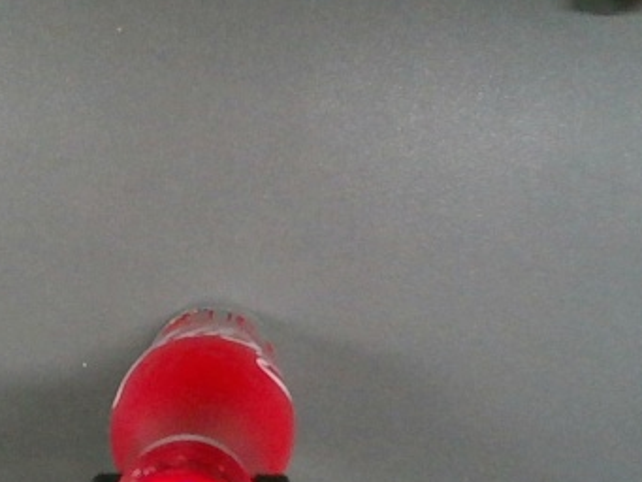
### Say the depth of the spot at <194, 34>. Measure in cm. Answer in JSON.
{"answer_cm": 30.7}

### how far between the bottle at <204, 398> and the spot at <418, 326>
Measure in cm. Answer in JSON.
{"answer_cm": 16.5}

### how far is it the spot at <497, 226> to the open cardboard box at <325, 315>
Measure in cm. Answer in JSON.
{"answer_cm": null}

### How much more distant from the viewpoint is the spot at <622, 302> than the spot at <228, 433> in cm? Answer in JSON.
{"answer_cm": 16.9}

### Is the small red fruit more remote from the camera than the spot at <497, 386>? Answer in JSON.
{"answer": null}

